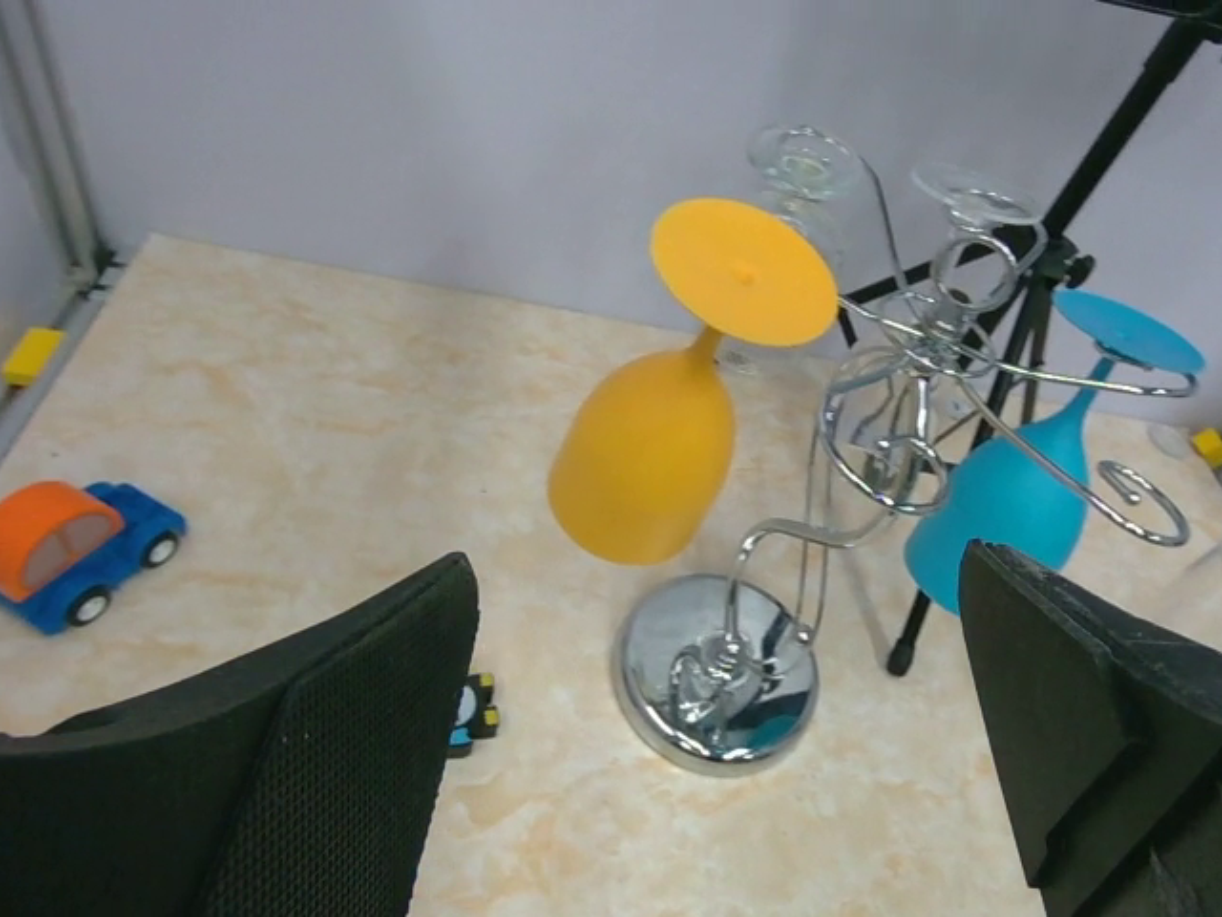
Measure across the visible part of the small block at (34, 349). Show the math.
True span ≈ 5.0 cm
Edge pixels: (11, 385), (47, 329)
Span in the image = sqrt((47 - 11)^2 + (385 - 329)^2) = 67 px
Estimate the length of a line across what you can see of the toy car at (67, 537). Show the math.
True span ≈ 7.5 cm
Edge pixels: (26, 487), (112, 592)
Span in the image = sqrt((112 - 26)^2 + (592 - 487)^2) = 136 px
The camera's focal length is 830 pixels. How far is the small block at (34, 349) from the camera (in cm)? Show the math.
Distance from the camera = focal length * true span / span in the image = 830 * 5.0 / 67 = 61.9 cm
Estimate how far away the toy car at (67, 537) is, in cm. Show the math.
Distance from the camera = focal length * true span / span in the image = 830 * 7.5 / 136 = 45.8 cm
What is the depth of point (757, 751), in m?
0.539
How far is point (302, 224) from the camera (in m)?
0.699
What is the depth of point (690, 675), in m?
0.552
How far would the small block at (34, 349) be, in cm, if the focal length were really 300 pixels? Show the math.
Distance from the camera = focal length * true span / span in the image = 300 * 5.0 / 67 = 22.4 cm
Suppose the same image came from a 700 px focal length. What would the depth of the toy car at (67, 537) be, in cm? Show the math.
Distance from the camera = focal length * true span / span in the image = 700 * 7.5 / 136 = 38.6 cm
